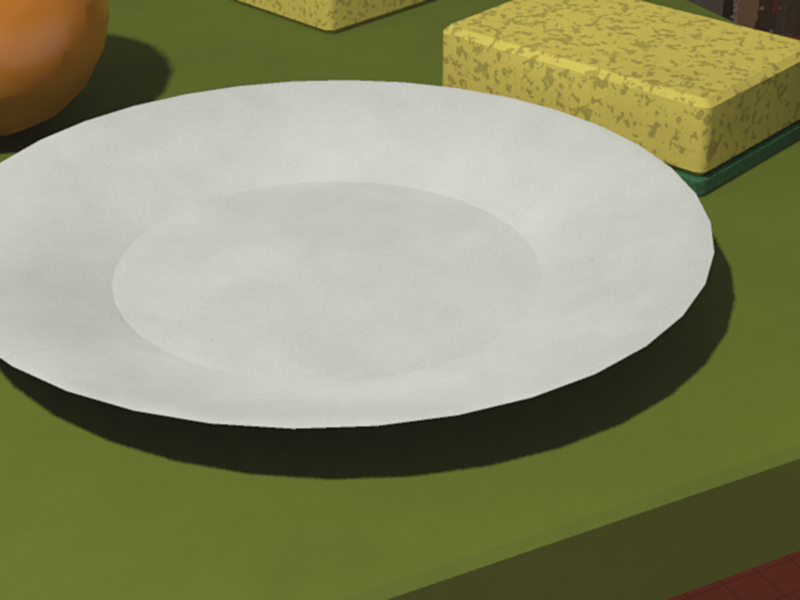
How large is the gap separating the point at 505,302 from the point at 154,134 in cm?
12.6

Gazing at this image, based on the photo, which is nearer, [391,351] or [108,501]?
[108,501]

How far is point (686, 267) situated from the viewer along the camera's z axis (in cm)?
38.3

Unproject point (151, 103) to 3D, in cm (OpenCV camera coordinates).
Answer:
(-7.3, -5.8, 47.3)

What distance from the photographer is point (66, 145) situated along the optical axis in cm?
44.9

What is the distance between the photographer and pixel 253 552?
0.316 metres

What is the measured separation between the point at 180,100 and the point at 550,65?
0.360 feet

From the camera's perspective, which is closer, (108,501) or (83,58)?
(108,501)

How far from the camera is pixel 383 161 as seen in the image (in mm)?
464

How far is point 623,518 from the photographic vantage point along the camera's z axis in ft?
1.080

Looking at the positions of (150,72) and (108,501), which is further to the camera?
(150,72)

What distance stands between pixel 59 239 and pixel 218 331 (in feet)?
0.190

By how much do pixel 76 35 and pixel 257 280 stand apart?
11.4cm

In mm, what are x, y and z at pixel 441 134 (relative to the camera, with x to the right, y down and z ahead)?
(12, -48, 469)

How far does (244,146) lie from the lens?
1.529 feet

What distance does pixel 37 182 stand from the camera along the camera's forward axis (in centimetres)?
43.2

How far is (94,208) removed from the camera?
1.416 feet
